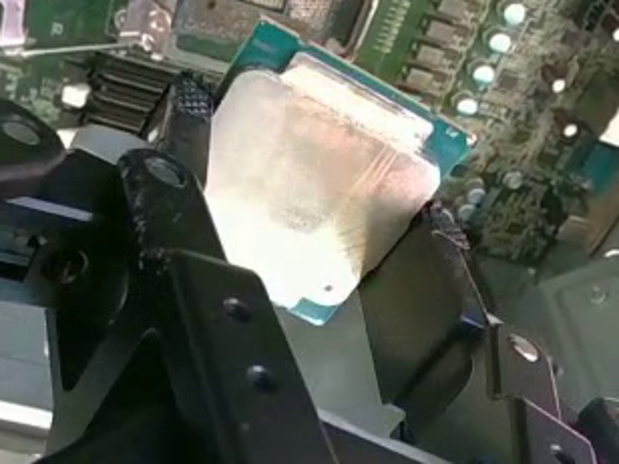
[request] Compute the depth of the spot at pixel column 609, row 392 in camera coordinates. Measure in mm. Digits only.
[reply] 275
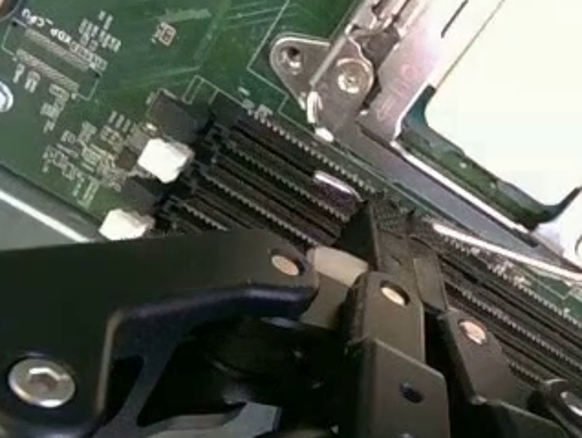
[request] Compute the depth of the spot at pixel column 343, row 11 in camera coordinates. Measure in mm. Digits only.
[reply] 155
